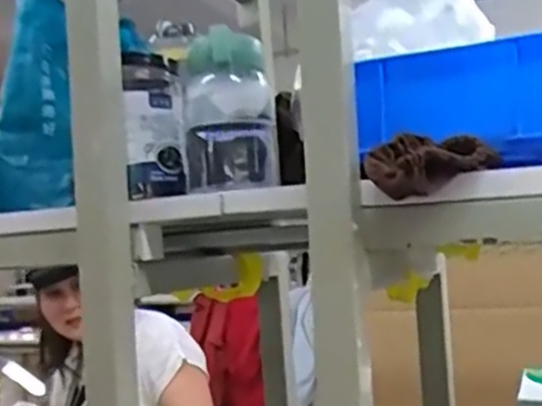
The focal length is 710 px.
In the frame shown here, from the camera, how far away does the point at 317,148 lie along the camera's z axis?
483 mm

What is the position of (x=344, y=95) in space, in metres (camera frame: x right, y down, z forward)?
(0.051, -0.075, 0.488)

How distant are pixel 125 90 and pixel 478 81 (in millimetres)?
275

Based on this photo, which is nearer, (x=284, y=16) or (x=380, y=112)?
(x=380, y=112)

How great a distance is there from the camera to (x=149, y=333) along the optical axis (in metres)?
1.54

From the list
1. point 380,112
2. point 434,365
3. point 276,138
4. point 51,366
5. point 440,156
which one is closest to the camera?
point 440,156

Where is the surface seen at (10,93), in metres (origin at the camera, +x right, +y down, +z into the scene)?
(-0.271, -0.114, 0.729)

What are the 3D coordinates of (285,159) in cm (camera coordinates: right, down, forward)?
(1.2, -3.5, 58.1)

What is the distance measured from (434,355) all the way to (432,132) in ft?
1.10

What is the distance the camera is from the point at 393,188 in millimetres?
447

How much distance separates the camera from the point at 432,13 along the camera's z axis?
554mm

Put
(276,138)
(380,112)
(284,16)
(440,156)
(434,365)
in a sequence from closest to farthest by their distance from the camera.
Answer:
(440,156) → (380,112) → (276,138) → (434,365) → (284,16)

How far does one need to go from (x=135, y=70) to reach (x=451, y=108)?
265 millimetres

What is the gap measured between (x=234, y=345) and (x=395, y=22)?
1821 mm

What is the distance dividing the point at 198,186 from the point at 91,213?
3.44 inches

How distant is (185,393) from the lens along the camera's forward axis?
1.50 m

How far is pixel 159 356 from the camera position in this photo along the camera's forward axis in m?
1.52

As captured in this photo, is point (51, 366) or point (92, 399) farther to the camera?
point (51, 366)

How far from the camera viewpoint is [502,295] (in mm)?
1690

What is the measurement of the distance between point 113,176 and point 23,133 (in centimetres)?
21.4

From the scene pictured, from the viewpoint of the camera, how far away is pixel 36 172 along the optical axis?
73.6cm

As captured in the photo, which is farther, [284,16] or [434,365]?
[284,16]

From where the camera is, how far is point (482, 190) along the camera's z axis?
469 mm
